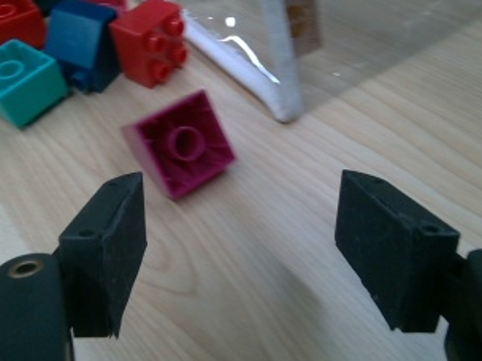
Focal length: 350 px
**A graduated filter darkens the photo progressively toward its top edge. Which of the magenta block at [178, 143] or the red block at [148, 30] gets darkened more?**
the red block

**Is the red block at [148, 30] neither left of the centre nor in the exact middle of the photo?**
no

